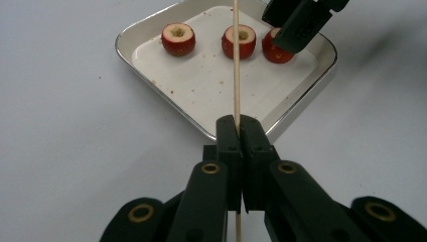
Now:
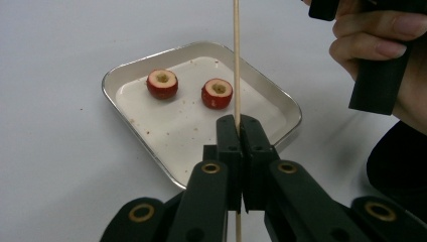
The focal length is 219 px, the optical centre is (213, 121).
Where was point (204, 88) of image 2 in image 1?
[225, 37]
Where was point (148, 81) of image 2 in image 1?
[163, 37]
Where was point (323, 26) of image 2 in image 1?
out of view
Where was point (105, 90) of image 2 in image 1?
[120, 53]
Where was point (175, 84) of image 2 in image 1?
[192, 36]
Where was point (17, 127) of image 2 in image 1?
[42, 102]
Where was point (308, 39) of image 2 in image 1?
out of view
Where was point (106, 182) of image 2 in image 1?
[138, 145]
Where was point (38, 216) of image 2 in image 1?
[81, 182]
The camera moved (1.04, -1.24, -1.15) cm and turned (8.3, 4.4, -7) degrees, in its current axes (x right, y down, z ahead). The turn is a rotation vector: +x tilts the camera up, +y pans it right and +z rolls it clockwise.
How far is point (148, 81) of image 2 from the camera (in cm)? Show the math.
Same point in image 1: (163, 37)
Lens distortion: small
Corrected for the turn = (163, 37) rotated by (-8.3, -4.4, 7) degrees = (156, 64)
Shift in y = 64 - 81 = -17 px
Pixels from centre = 64 - 121 = -57 px
Depth = (focal length * move down - pixels from centre * move ahead) / shift = (219 * (-1.24) - (-57) * (-1.15)) / (-17) = (-271.56 - 65.55) / (-17) = -337.11 / (-17) = 19.8 cm
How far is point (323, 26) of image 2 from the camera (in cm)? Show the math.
Same point in image 1: out of view, so can't triangulate
Estimated depth ~ 41.3 cm
